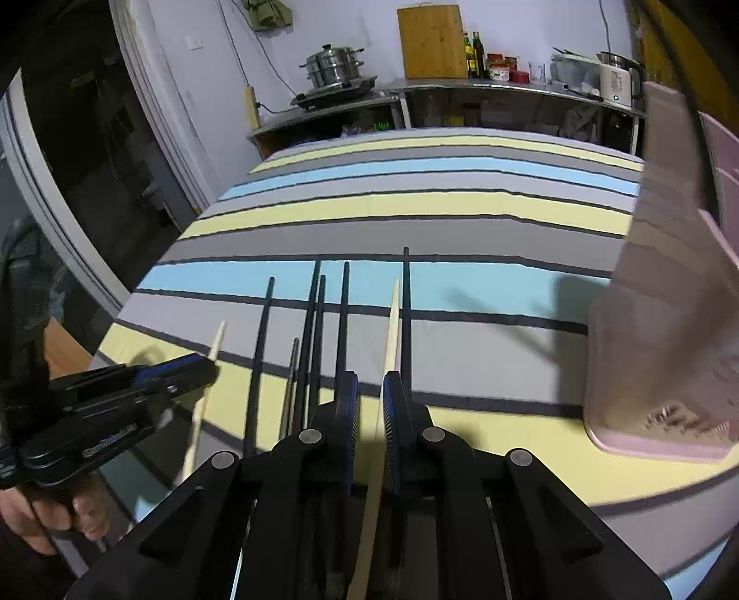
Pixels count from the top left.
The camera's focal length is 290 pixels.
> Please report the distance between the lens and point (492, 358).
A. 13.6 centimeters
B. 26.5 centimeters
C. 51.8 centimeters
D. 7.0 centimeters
A
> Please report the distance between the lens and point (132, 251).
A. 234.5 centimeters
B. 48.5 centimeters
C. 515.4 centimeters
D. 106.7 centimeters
A
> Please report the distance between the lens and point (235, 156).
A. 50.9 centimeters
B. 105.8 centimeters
B
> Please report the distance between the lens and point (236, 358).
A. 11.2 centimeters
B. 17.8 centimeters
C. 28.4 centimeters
B
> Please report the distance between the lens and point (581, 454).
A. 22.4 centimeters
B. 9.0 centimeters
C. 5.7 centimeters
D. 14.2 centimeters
B
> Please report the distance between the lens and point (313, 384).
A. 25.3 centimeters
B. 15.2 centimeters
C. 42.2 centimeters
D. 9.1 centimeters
B
